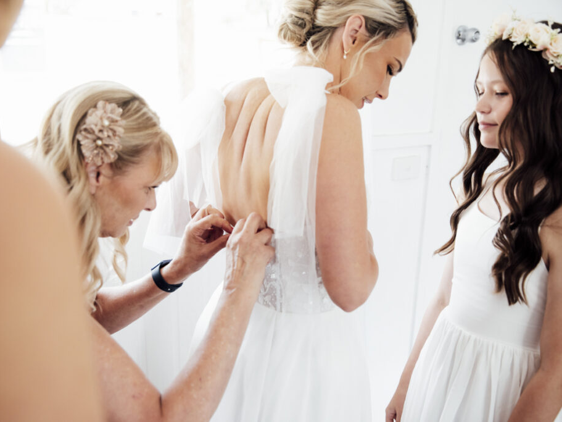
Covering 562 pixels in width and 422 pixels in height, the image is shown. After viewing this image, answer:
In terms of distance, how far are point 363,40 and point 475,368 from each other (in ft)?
2.84

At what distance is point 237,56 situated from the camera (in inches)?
61.8

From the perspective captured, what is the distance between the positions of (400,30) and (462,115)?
4.16 ft

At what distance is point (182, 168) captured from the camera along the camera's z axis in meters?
1.17

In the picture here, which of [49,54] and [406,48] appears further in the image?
[49,54]

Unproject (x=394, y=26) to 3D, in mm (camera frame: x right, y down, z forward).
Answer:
(254, -413, 1000)

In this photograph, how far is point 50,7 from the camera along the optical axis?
4.17ft

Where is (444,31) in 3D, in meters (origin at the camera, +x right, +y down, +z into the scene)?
(0.71, -0.78, 1.94)

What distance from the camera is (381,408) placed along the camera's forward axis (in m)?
2.29

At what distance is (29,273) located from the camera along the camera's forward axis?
269mm

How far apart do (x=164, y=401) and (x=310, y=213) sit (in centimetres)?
44

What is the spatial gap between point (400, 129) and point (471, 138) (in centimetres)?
51

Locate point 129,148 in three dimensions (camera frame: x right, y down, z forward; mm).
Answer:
(-263, -108, 771)

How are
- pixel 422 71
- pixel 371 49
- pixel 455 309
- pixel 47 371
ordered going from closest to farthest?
pixel 47 371 → pixel 371 49 → pixel 455 309 → pixel 422 71

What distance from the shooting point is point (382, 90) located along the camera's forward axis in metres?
1.11

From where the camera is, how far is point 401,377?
1413mm

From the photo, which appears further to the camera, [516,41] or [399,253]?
[399,253]

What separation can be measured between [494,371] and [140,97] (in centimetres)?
105

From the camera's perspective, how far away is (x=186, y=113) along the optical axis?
1.11m

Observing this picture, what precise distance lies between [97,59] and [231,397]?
3.54 ft

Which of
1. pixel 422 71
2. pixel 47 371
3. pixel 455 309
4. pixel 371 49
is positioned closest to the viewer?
pixel 47 371

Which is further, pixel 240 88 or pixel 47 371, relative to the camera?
pixel 240 88

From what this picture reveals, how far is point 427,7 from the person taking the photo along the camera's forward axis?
1863mm
